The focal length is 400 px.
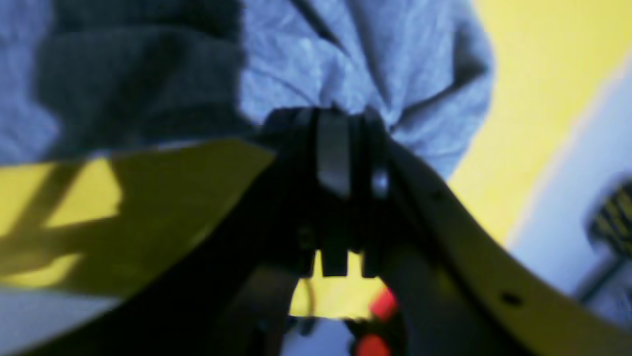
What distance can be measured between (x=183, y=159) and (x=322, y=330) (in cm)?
15.6

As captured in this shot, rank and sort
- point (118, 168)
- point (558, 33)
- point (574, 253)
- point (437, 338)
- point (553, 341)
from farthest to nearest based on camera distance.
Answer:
point (574, 253) → point (558, 33) → point (118, 168) → point (437, 338) → point (553, 341)

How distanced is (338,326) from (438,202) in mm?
203

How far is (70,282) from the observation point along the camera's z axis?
15.7cm

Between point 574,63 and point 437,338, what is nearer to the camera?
point 437,338

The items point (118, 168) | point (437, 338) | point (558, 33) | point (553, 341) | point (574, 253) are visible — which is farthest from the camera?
point (574, 253)

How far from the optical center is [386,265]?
3.86 inches

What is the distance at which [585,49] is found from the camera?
0.226 m

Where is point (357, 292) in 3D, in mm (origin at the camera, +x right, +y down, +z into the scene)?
(26, 70, 248)

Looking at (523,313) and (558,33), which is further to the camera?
(558,33)

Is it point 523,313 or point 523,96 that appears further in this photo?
point 523,96

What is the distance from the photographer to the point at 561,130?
26.2 cm

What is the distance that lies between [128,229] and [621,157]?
400 mm

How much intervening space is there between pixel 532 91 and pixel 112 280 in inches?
9.15

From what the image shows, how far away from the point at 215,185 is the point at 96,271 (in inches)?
2.13

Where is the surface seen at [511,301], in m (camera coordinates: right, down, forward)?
(0.029, 0.018, 0.058)

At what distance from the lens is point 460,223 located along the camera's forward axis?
0.247ft

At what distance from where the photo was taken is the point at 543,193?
0.997 ft

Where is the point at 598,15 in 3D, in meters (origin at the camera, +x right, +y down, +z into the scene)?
(0.165, -0.095, 0.214)

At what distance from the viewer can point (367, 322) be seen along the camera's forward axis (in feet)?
0.865

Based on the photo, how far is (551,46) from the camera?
0.209m

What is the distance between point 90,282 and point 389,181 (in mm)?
129

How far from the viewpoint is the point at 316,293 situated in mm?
229
